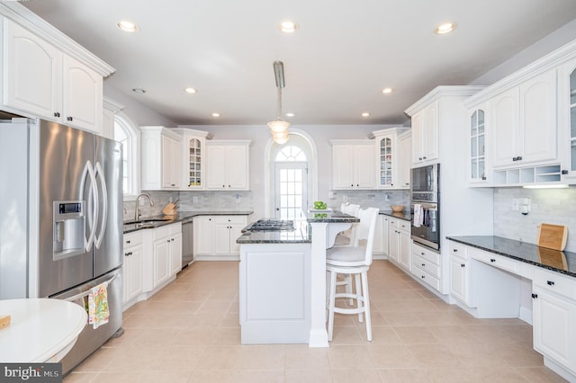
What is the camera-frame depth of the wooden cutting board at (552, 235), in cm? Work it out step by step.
Edges: (538, 235), (567, 238)
Physical span across the view ≈ 25.6 cm
Span in the image = √((567 − 538)² + (238 − 235)²) = 29 px
Focal length ≈ 290 px
Distance from the camera = focal length × physical span ÷ span in the image = 290 × 25.6 ÷ 29 = 256.0 cm
